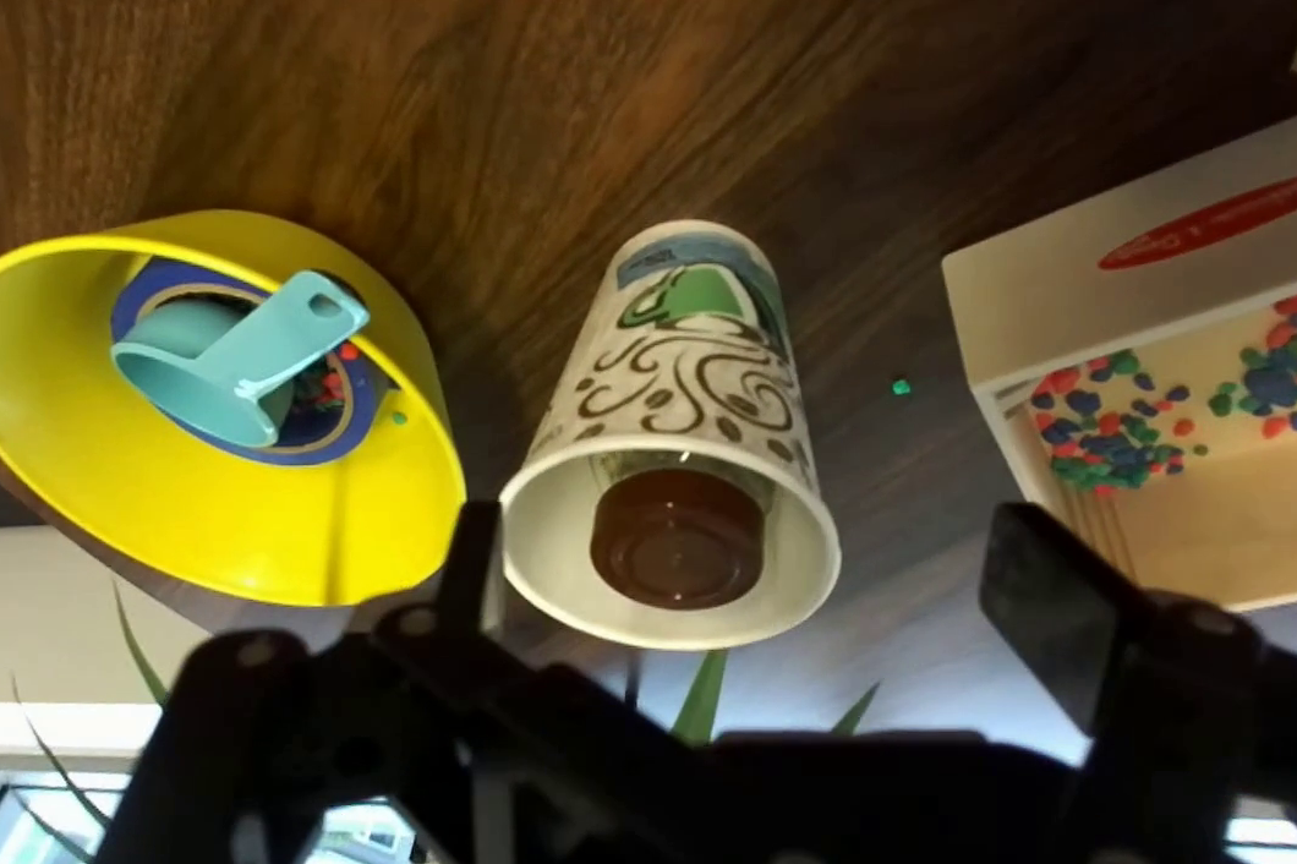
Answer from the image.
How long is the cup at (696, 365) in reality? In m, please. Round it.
Approximately 0.12 m.
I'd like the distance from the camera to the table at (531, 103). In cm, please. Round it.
It's roughly 27 cm from the lens.
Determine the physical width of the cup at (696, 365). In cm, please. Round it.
Close to 8 cm.
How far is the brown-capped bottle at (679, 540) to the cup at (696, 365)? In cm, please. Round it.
4 cm
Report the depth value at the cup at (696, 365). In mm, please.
Roughly 226 mm from the viewpoint.
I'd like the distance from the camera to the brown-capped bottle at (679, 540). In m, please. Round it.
The brown-capped bottle at (679, 540) sits about 0.22 m away.
